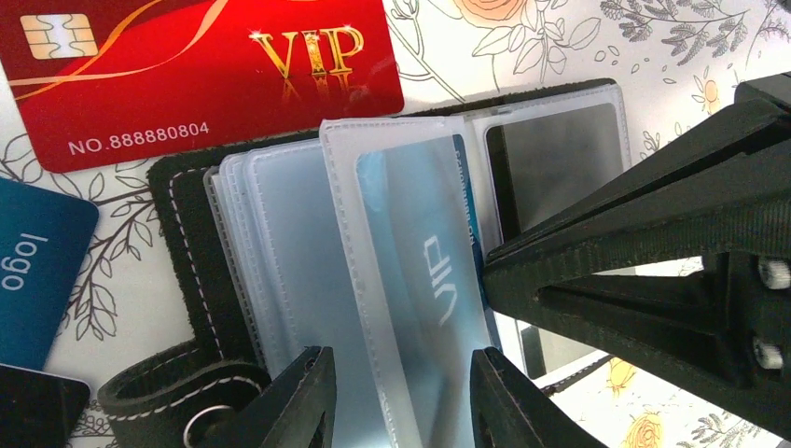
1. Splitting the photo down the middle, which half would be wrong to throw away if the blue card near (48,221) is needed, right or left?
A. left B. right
A. left
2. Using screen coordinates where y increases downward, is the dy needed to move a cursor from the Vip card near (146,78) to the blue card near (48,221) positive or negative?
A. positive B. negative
A. positive
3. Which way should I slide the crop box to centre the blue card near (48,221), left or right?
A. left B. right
A. left
